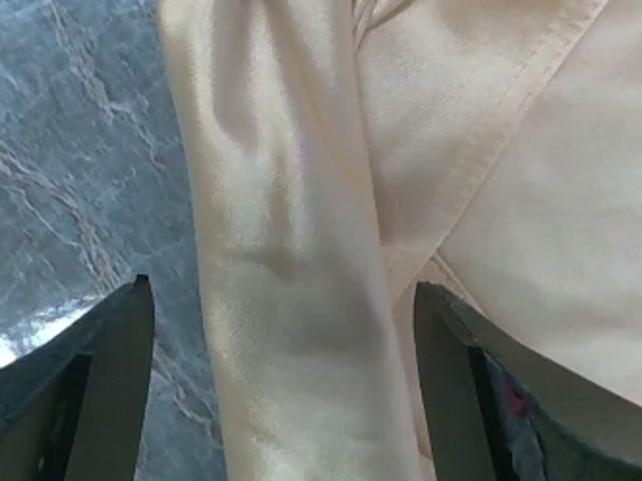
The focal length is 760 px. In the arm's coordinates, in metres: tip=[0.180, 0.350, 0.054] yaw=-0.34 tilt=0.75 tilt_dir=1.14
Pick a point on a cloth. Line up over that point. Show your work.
Cloth: pixel (577, 74)
Spot straight below the gripper: (276, 281)
Gap right in the image: about 0.076 m
Gap up in the image: about 0.046 m
Image right, in the arm's axes = (cos(yaw), sin(yaw)) = (cos(-0.34), sin(-0.34)) = (0.943, -0.333)
Image up, in the arm's axes = (-sin(yaw), cos(yaw)) = (0.333, 0.943)
Move = gap right * image right + gap up * image up = 0.076 * (0.943, -0.333) + 0.046 * (0.333, 0.943) = (0.087, 0.018) m
Goal = tip + move = (0.180, 0.350) + (0.087, 0.018) = (0.267, 0.368) m
Distance to move = sqrt(0.087^2 + 0.018^2) = 0.089 m
Already lined up (within 0.02 m)? 0.089 >= 0.02, so no
